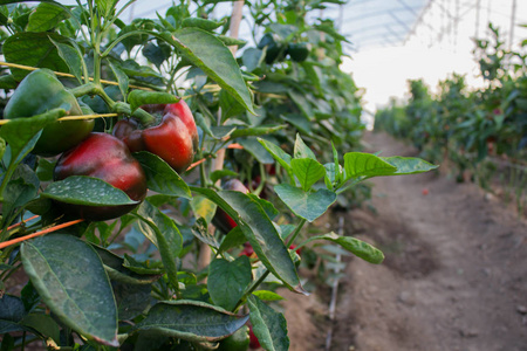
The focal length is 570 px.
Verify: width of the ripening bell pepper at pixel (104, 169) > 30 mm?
Yes
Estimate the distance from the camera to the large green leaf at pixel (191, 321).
541 mm
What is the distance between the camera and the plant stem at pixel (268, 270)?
584 mm
